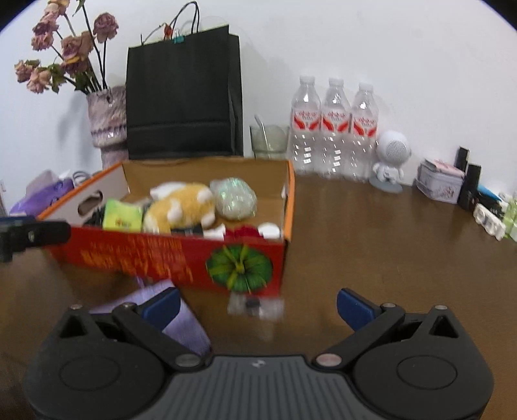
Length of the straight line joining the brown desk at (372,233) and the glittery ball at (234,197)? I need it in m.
0.205m

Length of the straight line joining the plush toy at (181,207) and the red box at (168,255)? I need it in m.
0.085m

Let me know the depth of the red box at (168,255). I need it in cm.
20.6cm

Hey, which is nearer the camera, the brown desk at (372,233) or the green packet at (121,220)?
the green packet

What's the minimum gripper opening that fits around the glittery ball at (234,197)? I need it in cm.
5.7cm

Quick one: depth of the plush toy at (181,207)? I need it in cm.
27.4cm

